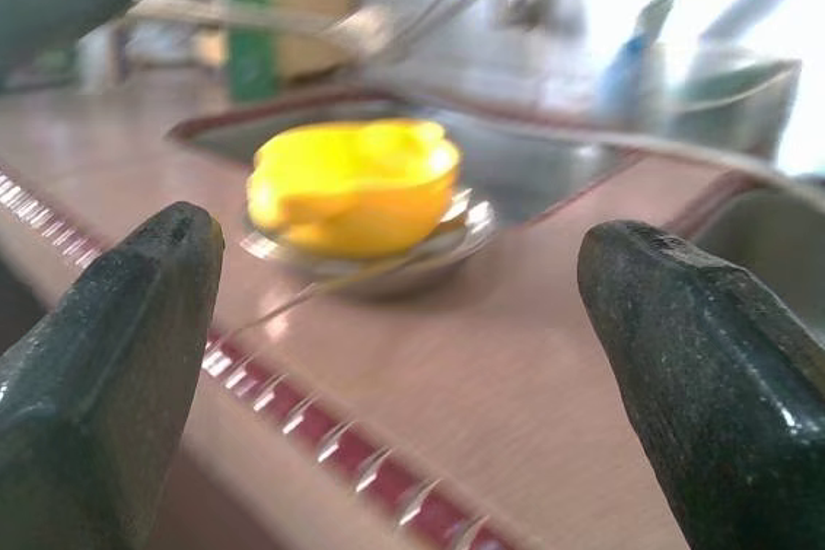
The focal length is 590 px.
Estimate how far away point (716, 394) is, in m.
0.064
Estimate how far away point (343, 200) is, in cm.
27.5
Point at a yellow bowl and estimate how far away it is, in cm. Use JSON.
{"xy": [340, 188], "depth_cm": 27.4}
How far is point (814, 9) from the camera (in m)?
0.526
